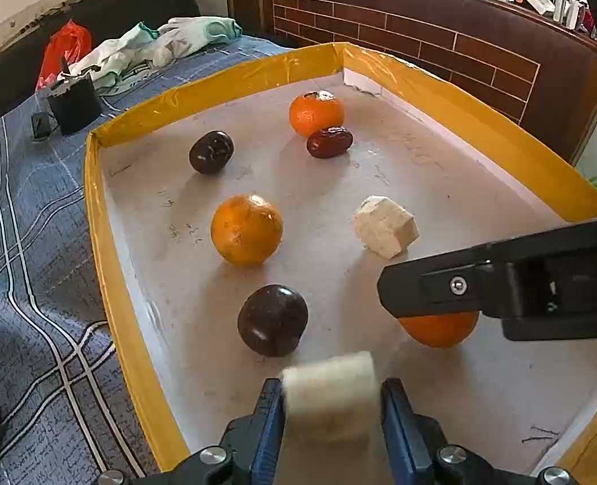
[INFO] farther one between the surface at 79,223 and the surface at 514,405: the surface at 79,223
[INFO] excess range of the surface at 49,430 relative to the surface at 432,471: 6.4 cm
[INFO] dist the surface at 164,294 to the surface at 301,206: 8.8 cm
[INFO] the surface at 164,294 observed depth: 16.6 cm
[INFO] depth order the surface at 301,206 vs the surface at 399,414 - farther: the surface at 301,206
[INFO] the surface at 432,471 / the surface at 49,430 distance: 17.8 cm
